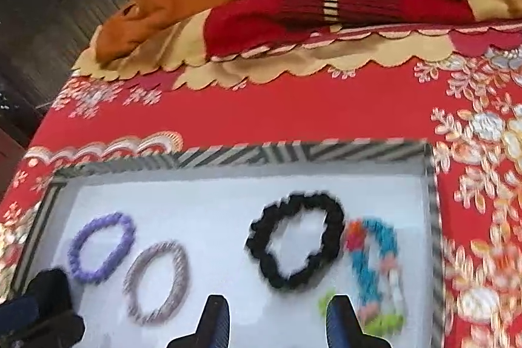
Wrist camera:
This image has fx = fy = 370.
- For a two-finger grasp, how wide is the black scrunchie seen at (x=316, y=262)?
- The black scrunchie seen at (x=316, y=262): about 6.2 cm.
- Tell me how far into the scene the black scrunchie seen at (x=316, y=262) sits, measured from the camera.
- Somewhere near 22.2 cm.
